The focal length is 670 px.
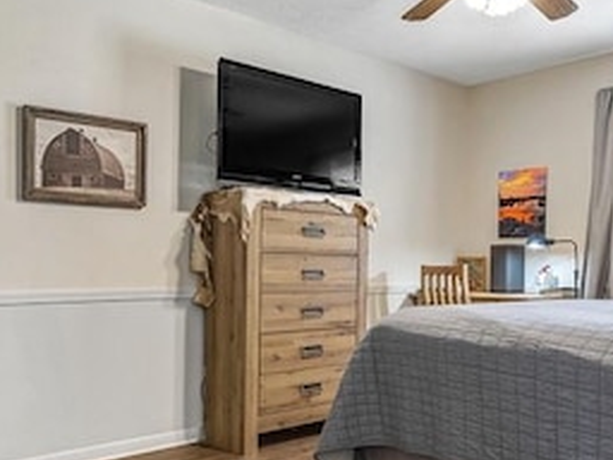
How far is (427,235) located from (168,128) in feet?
7.04

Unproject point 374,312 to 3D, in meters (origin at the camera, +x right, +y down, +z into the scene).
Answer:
(0.48, 0.56, 4.51)

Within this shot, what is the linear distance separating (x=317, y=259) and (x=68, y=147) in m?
1.34

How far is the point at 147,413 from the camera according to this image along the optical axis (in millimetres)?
3442

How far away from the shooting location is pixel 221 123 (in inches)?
136

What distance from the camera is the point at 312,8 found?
3.61 meters

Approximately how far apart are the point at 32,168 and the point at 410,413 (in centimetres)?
200

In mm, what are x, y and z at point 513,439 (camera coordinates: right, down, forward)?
(589, 587, 1830)

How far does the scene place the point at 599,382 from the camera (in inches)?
64.4

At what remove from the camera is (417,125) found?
4755 mm

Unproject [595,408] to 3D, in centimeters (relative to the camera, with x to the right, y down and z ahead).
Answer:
(74, 45, 164)

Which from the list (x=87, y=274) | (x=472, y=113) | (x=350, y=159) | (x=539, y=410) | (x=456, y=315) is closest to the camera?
(x=539, y=410)

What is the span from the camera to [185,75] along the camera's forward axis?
3.58 meters

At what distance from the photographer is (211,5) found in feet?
12.0

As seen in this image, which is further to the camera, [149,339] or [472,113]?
[472,113]

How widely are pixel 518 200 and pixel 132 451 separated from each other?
2944 millimetres

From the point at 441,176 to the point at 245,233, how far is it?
7.01 feet

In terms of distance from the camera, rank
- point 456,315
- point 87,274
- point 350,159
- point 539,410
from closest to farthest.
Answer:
point 539,410 < point 456,315 < point 87,274 < point 350,159

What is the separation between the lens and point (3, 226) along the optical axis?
9.99ft

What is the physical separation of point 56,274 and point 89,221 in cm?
28

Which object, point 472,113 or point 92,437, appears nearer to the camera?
point 92,437

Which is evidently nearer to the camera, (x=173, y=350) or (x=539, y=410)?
(x=539, y=410)

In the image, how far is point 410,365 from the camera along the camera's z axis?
2.15 m
